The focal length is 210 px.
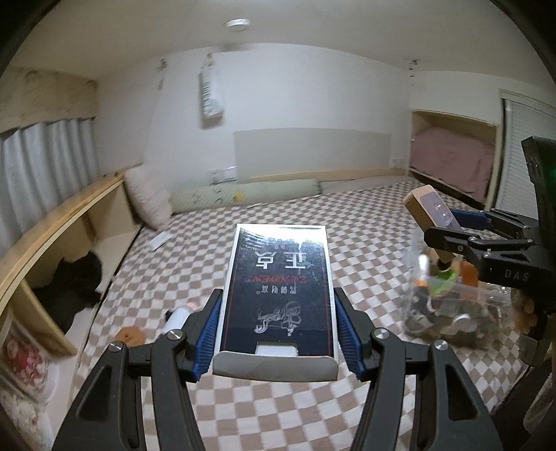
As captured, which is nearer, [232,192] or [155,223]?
[155,223]

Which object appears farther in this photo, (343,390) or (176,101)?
(176,101)

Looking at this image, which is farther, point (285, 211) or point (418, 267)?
point (285, 211)

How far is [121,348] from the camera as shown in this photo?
0.198ft

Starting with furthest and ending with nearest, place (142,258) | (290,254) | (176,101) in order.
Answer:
(176,101)
(142,258)
(290,254)

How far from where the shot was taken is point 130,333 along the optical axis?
43.1 centimetres

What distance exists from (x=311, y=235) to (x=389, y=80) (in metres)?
1.711

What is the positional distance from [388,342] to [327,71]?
1458 mm

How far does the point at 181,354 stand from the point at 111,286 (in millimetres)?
743

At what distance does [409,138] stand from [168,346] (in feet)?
6.330

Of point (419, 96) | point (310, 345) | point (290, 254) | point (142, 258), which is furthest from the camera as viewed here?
point (419, 96)

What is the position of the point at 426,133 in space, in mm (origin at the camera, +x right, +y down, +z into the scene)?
(1195, -830, 1232)

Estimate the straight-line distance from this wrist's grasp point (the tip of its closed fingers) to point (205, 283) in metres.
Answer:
0.571

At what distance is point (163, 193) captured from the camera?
0.961 metres

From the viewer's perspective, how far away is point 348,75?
1038 millimetres

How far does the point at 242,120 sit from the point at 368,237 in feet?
2.990

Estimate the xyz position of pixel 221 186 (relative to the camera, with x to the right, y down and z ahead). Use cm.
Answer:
(-30.6, -29.2, 116.4)

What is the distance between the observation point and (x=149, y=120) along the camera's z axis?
91.5cm

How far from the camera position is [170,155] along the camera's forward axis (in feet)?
3.476

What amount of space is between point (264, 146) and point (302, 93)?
410 mm

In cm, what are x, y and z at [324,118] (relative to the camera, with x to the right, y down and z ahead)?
(30.7, -75.2, 117.1)

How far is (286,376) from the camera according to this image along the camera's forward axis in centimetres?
8.4

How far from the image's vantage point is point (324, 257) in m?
0.121

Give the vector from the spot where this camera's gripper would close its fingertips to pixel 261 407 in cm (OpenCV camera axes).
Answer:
(-2.8, 29.5, 19.0)

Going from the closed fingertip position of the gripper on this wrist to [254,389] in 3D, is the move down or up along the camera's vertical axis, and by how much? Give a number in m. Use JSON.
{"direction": "down", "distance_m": 0.277}

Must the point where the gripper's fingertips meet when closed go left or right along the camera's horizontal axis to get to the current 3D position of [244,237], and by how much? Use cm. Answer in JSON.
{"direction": "left", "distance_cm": 1.9}

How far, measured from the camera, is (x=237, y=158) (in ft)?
3.857
